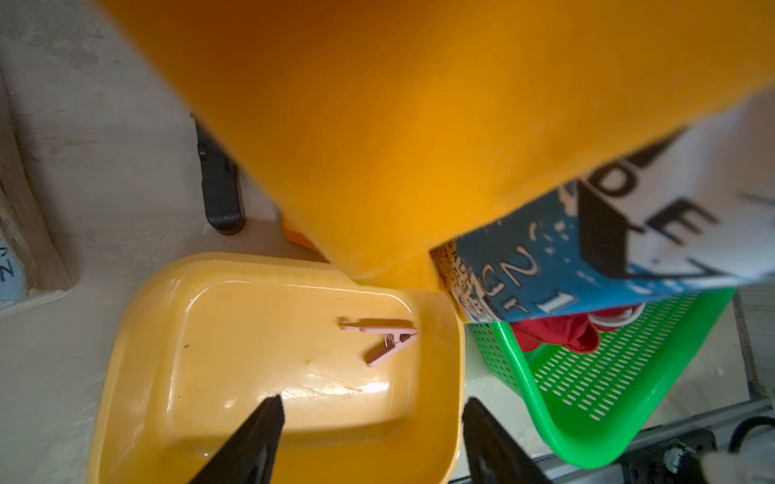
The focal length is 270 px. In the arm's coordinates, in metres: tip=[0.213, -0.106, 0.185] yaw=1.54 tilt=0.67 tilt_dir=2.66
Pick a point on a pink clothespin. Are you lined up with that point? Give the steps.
Pink clothespin: pixel (400, 341)
Where the gripper would land if lowered straight down: (317, 316)
Offset right in the image ~ 0.075 m
Offset up in the image ~ -0.023 m
Image right, in the arm's axes = (cos(yaw), sin(yaw)) = (cos(1.54), sin(1.54)) = (0.031, 1.000)
Image up, in the arm's axes = (-sin(yaw), cos(yaw)) = (-1.000, 0.031)
Move = offset right * image right + offset up * image up = 0.075 * (0.031, 1.000) + (-0.023) * (-1.000, 0.031) = (0.025, 0.074) m
Goal = tip + move = (0.213, -0.106) + (0.025, 0.074) = (0.238, -0.032) m
Distance to move = sqrt(0.025**2 + 0.074**2) = 0.078 m
Lined up (within 0.02 m)? 0.078 >= 0.02, so no
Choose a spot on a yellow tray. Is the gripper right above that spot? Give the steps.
Yellow tray: pixel (235, 335)
Where the gripper would land if lowered straight down: (317, 316)
Offset right in the image ~ -0.068 m
Offset up in the image ~ -0.011 m
Image right, in the arm's axes = (cos(yaw), sin(yaw)) = (cos(1.54), sin(1.54)) = (0.031, 1.000)
Image up, in the arm's axes = (-sin(yaw), cos(yaw)) = (-1.000, 0.031)
Move = offset right * image right + offset up * image up = -0.068 * (0.031, 1.000) + (-0.011) * (-1.000, 0.031) = (0.009, -0.068) m
Goal = tip + move = (0.213, -0.106) + (0.009, -0.068) = (0.222, -0.174) m
Distance to move = sqrt(0.009**2 + (-0.068)**2) = 0.069 m
Lined up (within 0.02 m)? 0.069 >= 0.02, so no
